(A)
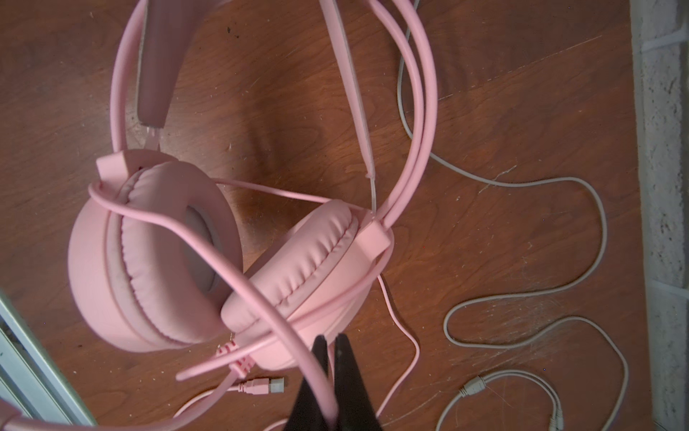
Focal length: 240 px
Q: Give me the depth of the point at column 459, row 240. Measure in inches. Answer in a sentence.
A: Looking through the camera, the point at column 459, row 240 is about 11 inches away.
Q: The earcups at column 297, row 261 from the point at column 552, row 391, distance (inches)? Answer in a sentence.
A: The earcups at column 297, row 261 and the point at column 552, row 391 sit about 18 inches from each other.
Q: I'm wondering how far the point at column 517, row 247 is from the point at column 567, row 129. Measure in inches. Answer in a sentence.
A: The distance separating the point at column 567, row 129 and the point at column 517, row 247 is roughly 5 inches.
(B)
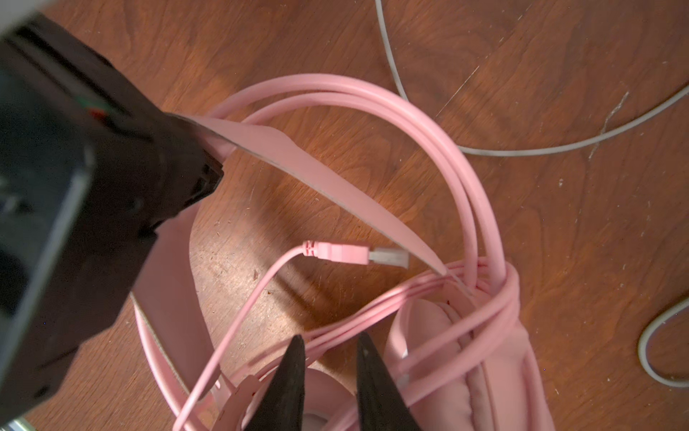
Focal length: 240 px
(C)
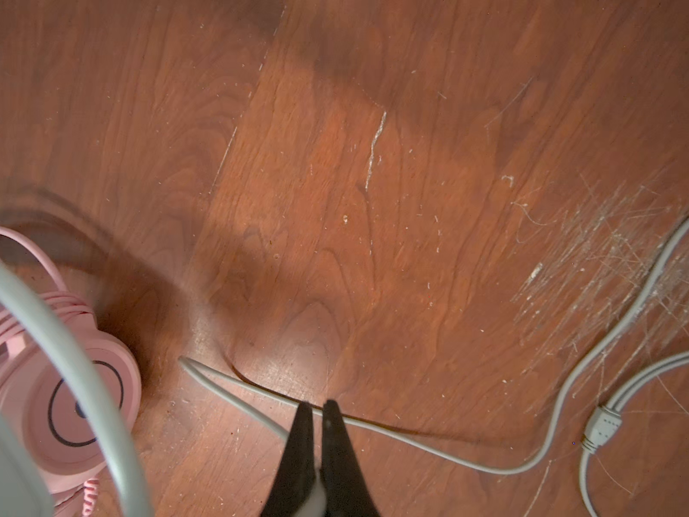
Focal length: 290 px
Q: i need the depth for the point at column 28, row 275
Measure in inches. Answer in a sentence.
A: The point at column 28, row 275 lies at roughly 9 inches from the camera.
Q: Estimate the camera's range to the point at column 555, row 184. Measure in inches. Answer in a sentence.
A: From the viewpoint of this photo, the point at column 555, row 184 is 9 inches away.
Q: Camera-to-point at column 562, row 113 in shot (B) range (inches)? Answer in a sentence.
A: The camera sees the point at column 562, row 113 in shot (B) at a depth of 7 inches.
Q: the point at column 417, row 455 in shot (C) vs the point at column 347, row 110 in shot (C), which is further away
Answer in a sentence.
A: Depth comparison of the point at column 417, row 455 in shot (C) and the point at column 347, row 110 in shot (C): the farther is the point at column 417, row 455 in shot (C).
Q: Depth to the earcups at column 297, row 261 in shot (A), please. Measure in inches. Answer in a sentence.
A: The estimated depth of the earcups at column 297, row 261 in shot (A) from the camera is 5 inches.
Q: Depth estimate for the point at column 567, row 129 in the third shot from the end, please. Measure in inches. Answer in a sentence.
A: The photo places the point at column 567, row 129 in the third shot from the end at a depth of 11 inches.
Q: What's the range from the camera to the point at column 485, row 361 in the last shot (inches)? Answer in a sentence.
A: The camera sees the point at column 485, row 361 in the last shot at a depth of 9 inches.
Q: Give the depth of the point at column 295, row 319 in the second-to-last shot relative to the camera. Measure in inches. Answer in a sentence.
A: Measured from the camera, the point at column 295, row 319 in the second-to-last shot is 8 inches away.
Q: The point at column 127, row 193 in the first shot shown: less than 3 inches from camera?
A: No
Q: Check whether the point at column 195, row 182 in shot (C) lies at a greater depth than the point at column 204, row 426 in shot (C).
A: No
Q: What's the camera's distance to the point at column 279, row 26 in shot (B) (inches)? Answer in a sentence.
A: Seen from the camera, the point at column 279, row 26 in shot (B) lies at a depth of 8 inches.
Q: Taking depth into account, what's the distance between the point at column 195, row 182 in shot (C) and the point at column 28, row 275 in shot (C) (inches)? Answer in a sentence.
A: A straight line from the point at column 195, row 182 in shot (C) to the point at column 28, row 275 in shot (C) would be 7 inches long.
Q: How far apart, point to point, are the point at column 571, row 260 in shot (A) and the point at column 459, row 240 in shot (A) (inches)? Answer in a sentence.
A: The estimated distance from the point at column 459, row 240 in shot (A) to the point at column 571, row 260 in shot (A) is 6 inches.
